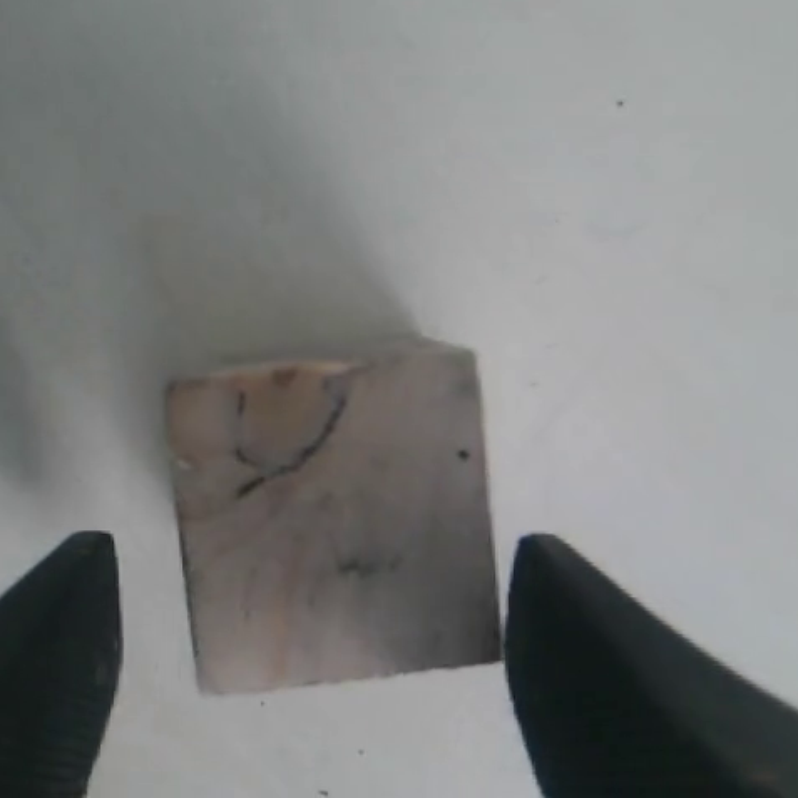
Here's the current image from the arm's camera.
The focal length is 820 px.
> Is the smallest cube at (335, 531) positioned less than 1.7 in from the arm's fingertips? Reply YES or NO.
YES
